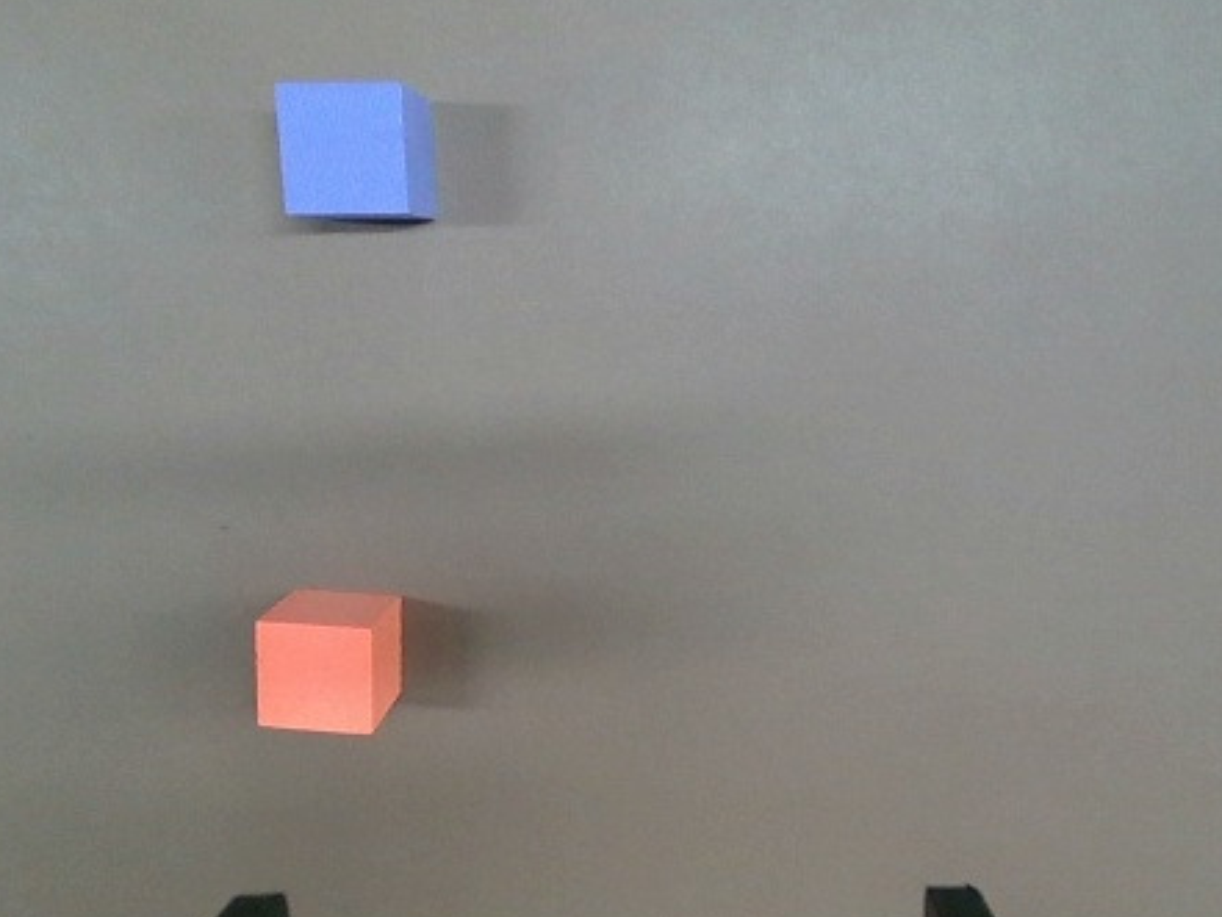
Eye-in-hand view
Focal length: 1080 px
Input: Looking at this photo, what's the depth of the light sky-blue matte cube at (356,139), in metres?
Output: 0.503 metres
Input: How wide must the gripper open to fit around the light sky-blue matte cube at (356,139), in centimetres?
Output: 7.3 centimetres
